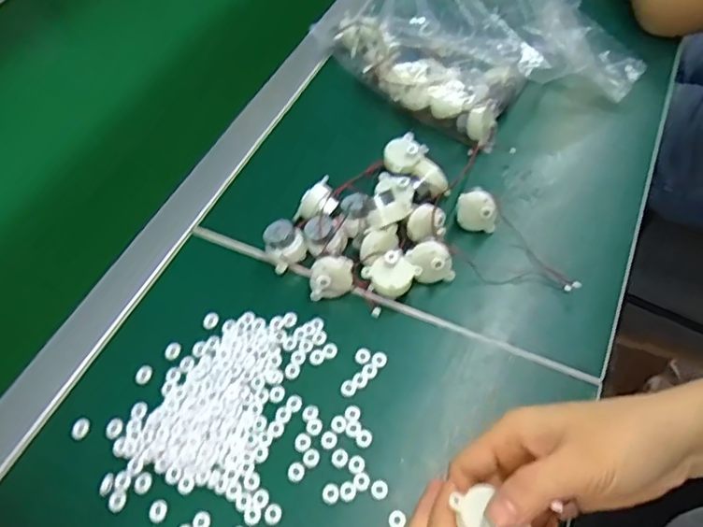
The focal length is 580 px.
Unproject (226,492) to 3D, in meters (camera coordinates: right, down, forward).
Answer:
(-0.081, 0.148, 0.372)

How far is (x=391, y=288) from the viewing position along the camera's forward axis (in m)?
0.435

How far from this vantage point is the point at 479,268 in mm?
469

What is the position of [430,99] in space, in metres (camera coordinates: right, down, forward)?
(0.075, -0.155, 0.543)

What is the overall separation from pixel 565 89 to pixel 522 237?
0.726 ft

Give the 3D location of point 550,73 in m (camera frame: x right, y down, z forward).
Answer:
(0.184, -0.176, 0.532)

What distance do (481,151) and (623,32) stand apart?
0.725ft

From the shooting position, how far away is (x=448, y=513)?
297 millimetres

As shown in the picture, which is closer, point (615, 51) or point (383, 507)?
point (383, 507)

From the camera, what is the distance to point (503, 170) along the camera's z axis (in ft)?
1.756

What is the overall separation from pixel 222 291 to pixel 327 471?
6.51 inches

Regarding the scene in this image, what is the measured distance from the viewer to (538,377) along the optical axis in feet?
1.361

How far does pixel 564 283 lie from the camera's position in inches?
17.92

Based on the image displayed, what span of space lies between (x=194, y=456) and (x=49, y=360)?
0.225m

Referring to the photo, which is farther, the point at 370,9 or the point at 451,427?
the point at 370,9

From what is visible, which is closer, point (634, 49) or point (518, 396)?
point (518, 396)

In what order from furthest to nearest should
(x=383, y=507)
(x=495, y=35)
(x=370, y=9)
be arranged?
(x=370, y=9) → (x=495, y=35) → (x=383, y=507)

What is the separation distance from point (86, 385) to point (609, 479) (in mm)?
349

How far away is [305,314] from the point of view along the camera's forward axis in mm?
446

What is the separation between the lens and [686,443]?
0.305 m

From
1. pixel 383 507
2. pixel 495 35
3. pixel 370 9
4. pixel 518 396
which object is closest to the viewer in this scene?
pixel 383 507

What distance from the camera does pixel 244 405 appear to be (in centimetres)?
40.3

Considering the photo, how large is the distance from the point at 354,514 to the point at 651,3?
1.962 ft
